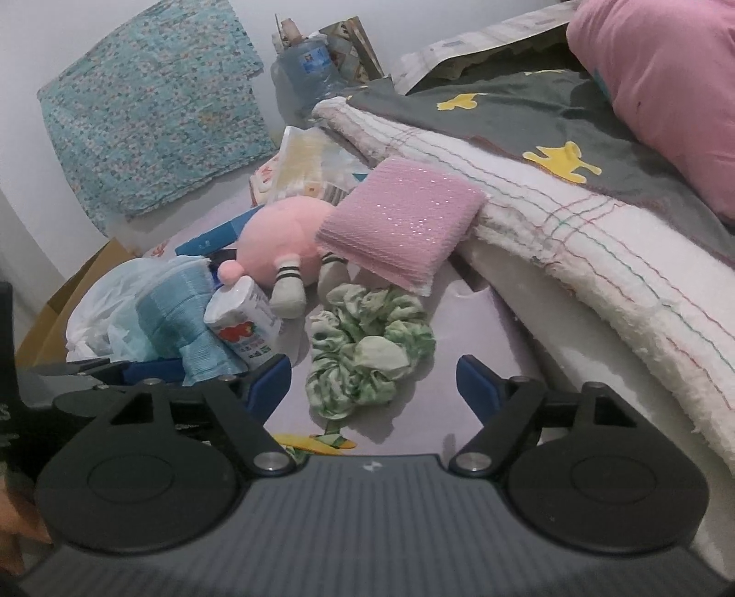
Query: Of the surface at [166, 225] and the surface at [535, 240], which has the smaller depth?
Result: the surface at [535, 240]
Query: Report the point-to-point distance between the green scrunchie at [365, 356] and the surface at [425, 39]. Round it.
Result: 218 cm
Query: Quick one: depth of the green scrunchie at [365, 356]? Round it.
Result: 17 cm
